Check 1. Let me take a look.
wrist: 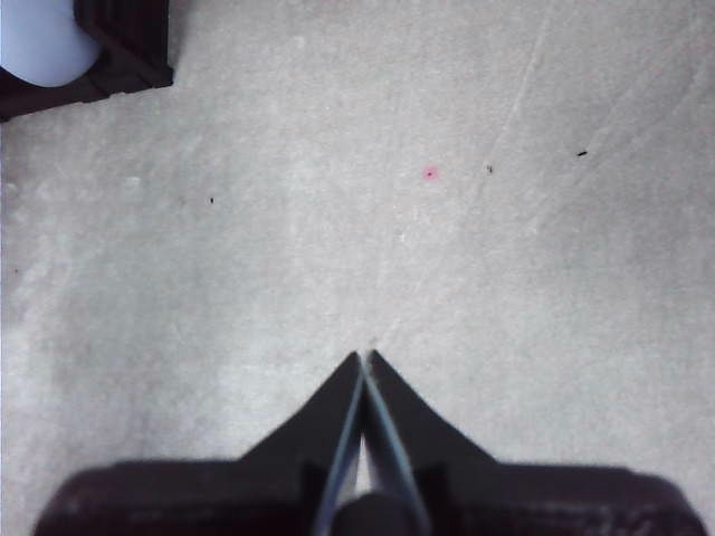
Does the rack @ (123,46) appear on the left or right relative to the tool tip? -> Left
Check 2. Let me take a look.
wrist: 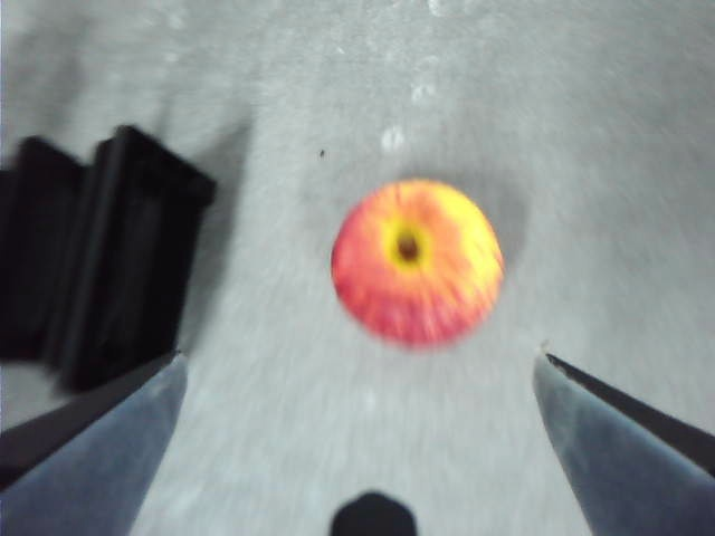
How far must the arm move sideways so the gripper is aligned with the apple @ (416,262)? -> Right by 2.0 cm
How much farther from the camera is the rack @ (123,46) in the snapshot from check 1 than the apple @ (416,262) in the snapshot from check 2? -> 14.4 cm
